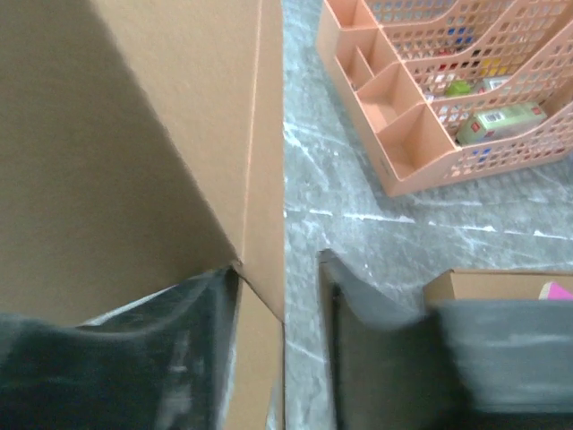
(1) If I poke the cardboard @ (x=457, y=284) on its right side, will it slide toward the centre of the photo?
Solution: Yes
(2) If you read the photo like a line of Hebrew text, does the cardboard @ (x=457, y=284) come before or after the middle?
Solution: Before
(3) Imagine arms parked at each side of the frame. Which arm, left or right, would need to stretch less to reach the pink book?
Solution: Right
(4) If the camera image were mistakenly flipped horizontally, would the pink book appear to the right or left of the gripper?
Solution: Left
